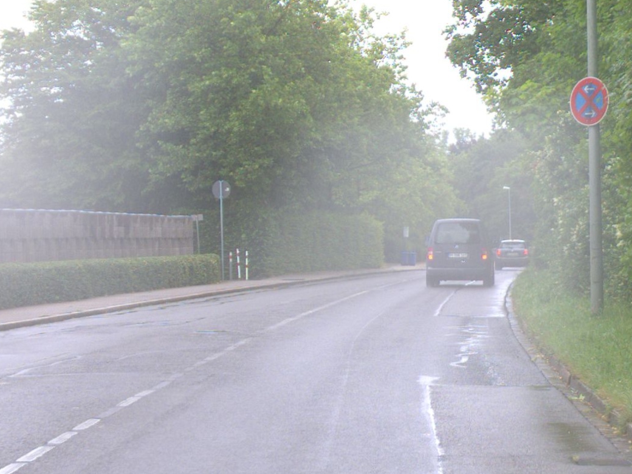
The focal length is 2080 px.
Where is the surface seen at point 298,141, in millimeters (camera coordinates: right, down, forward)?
(-617, -3302, 72970)

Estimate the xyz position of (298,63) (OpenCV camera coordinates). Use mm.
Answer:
(-625, -6053, 73269)

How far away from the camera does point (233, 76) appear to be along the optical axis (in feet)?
236

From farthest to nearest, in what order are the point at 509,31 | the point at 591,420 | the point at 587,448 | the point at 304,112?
1. the point at 304,112
2. the point at 509,31
3. the point at 591,420
4. the point at 587,448

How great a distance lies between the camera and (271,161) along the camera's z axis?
238ft

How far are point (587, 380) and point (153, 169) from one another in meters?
56.4

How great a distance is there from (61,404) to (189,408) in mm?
1258

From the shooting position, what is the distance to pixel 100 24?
257ft

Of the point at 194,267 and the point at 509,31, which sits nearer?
the point at 509,31

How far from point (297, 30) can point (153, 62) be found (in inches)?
229

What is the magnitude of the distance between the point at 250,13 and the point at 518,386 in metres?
53.1

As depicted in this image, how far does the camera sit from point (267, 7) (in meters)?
75.0

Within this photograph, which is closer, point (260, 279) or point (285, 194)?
point (260, 279)

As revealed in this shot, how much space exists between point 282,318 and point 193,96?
1645 inches

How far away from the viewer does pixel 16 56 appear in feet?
260

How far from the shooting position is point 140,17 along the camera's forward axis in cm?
7713

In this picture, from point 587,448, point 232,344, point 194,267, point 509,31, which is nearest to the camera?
point 587,448

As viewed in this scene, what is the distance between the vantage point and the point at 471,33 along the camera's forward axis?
169 ft

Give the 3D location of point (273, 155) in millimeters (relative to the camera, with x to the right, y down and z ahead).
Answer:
(-1501, -2846, 73004)

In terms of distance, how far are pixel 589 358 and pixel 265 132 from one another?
170 feet

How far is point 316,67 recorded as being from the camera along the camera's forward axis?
7389cm

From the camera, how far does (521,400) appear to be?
1789 centimetres
